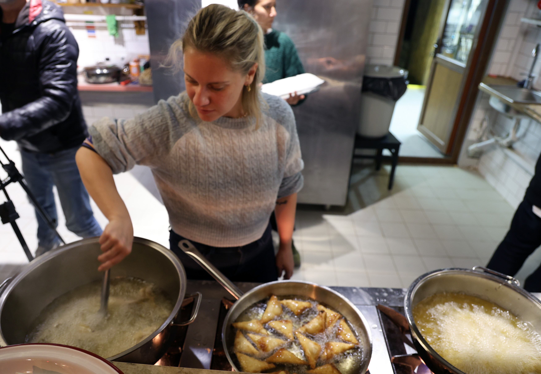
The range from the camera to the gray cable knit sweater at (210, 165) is 1.2 m.
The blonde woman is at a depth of 1.2 m.
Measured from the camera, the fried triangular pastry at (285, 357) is 0.9 m away.
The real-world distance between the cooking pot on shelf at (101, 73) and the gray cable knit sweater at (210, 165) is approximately 2.8 m.
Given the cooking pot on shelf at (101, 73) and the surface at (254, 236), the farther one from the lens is the cooking pot on shelf at (101, 73).
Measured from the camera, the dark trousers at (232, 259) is 1.4 m away.
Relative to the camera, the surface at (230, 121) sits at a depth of 1.2 m.
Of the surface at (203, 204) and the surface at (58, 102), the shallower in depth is the surface at (203, 204).
